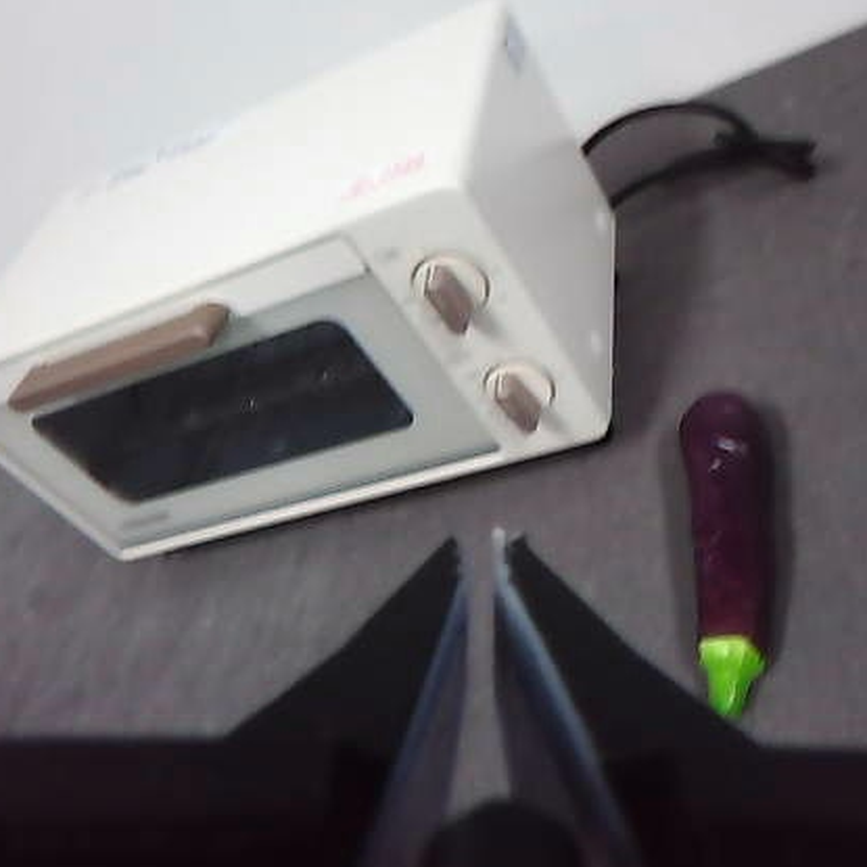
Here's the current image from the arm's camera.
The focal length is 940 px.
Prompt: Determine the left-right offset of the eggplant located at <721, 433> from the fingertips.
A: 11.3 cm to the right B: 11.3 cm to the left
Response: A: 11.3 cm to the right

